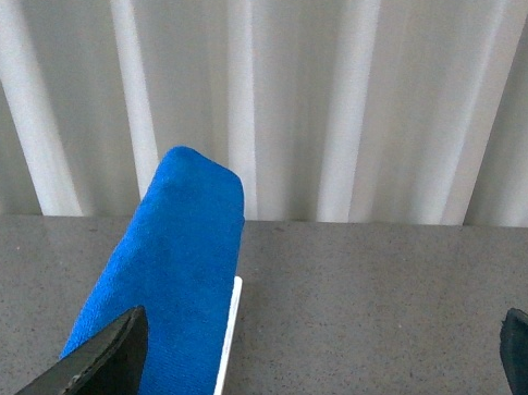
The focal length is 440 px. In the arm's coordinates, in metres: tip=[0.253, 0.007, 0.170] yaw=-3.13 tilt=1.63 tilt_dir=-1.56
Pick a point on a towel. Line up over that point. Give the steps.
Towel: pixel (173, 294)
Spot straight below the gripper: below the picture
Gap right in the picture ≈ -0.076 m
Gap up in the picture ≈ 0.159 m
Picture right, in the arm's axes = (cos(yaw), sin(yaw)) = (cos(-3.13), sin(-3.13)) = (-1.000, -0.012)
Picture up, in the arm's axes = (-sin(yaw), cos(yaw)) = (0.012, -1.000)
Move = gap right × picture right + gap up × picture up = -0.076 × (-1.000, -0.012) + 0.159 × (0.012, -1.000) = (0.078, -0.158) m
Target = tip + move = (0.253, 0.007) + (0.078, -0.158) = (0.331, -0.151) m
Distance to move = √(0.078² + (-0.158)²) = 0.176 m
Lined up to begin with (within 0.02 m)? 0.176 ≥ 0.02, so no
